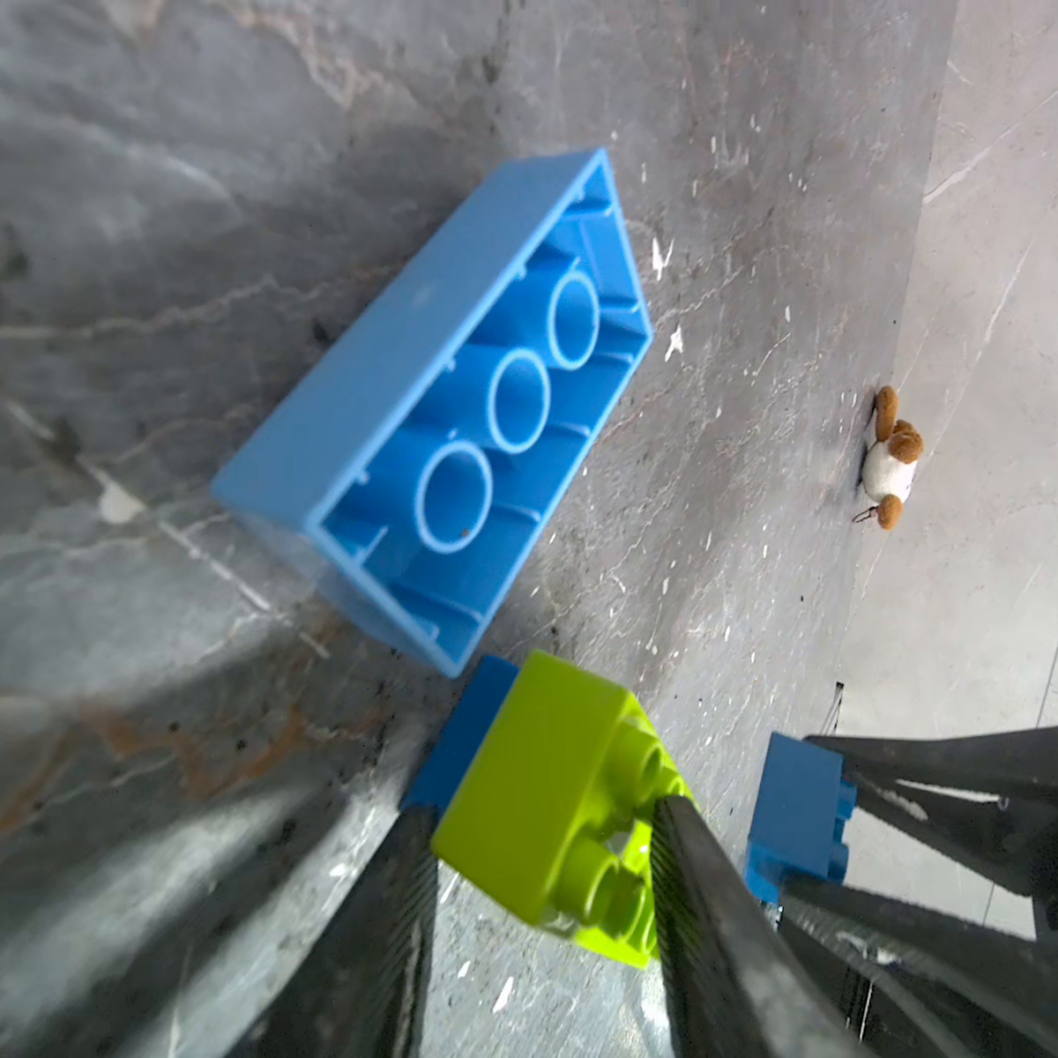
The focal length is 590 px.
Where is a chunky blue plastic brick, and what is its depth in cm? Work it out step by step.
Location: (486, 424)
Edges: (378, 298), (575, 472)
Apparent span = √((575 - 378)² + (472 - 298)²) = 263 px
True span ≈ 3.6 cm
Distance = focal length · true span / apparent span = 590 · 3.6 / 263 = 8.1 cm
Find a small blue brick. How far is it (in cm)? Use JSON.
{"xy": [444, 769], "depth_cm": 10.8}
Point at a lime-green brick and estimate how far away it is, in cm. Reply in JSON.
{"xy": [568, 777], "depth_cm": 9.3}
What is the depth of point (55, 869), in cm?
6.4
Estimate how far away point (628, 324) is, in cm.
10.1
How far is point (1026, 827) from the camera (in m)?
0.160
